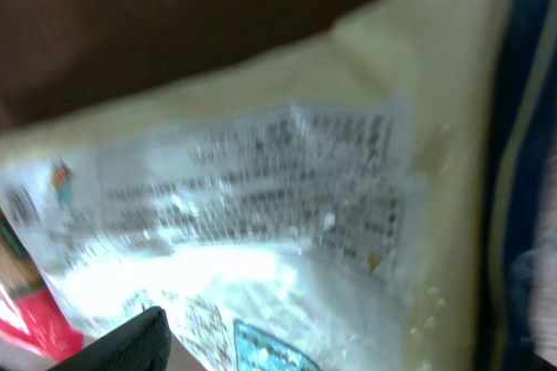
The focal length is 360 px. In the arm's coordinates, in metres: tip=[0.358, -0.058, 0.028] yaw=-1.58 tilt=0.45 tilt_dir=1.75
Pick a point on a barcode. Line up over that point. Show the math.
Barcode: pixel (22, 210)
Spot straight below the gripper: (346, 260)
Error right in the image ≈ -0.193 m
Error up in the image ≈ -0.030 m, after correcting for the viewing angle (in raw pixels, the point is above the landing spot)
Image right, in the arm's axes = (cos(yaw), sin(yaw)) = (cos(-1.58), sin(-1.58)) = (-0.009, -1.000)
Image up, in the arm's axes = (-sin(yaw), cos(yaw)) = (1.000, -0.009)
Move = error right × image right + error up × image up = -0.193 × (-0.009, -1.000) + (-0.030) × (1.000, -0.009) = (-0.028, 0.193) m
Goal = tip + move = (0.358, -0.058) + (-0.028, 0.193) = (0.330, 0.135) m
Distance to move = √((-0.028)² + 0.193²) = 0.195 m
Lined up already (within 0.02 m)? 0.195 ≥ 0.02, so no
